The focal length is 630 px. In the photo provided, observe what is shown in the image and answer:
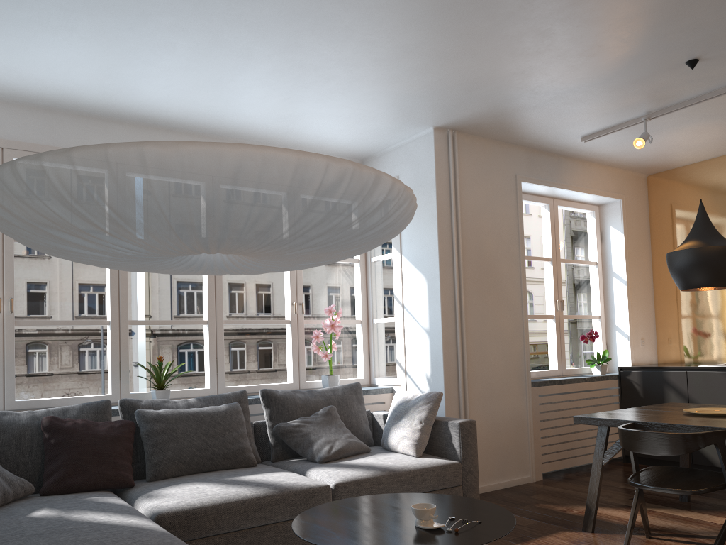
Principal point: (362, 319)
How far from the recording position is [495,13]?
3.16 meters

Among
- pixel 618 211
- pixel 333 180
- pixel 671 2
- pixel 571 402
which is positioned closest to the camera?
pixel 333 180

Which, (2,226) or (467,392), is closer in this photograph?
(2,226)

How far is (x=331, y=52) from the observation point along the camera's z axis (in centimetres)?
351

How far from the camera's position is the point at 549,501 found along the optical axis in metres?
4.47

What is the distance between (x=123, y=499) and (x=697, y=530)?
326cm

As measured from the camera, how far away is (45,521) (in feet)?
8.70

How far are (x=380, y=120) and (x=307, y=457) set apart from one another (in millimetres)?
2448

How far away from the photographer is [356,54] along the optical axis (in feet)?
11.6

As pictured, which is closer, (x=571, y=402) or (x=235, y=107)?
(x=235, y=107)

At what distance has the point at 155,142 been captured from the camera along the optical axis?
5.02 feet

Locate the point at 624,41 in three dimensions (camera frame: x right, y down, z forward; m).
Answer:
(1.46, -1.55, 3.50)

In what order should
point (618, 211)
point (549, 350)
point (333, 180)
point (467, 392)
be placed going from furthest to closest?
1. point (549, 350)
2. point (618, 211)
3. point (467, 392)
4. point (333, 180)

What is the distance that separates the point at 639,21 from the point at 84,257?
299 cm

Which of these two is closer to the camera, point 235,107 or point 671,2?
point 671,2

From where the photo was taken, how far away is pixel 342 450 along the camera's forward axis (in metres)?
3.94

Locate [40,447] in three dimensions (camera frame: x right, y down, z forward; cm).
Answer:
(-171, 68, 333)

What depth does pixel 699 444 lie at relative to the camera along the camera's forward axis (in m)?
3.00

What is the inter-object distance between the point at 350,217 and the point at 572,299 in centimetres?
5120

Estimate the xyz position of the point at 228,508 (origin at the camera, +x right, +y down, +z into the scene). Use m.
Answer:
(-0.66, 0.92, 3.06)

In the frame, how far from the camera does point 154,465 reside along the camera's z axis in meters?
3.49

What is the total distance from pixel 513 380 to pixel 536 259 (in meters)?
1.26

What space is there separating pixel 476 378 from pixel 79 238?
3510 mm
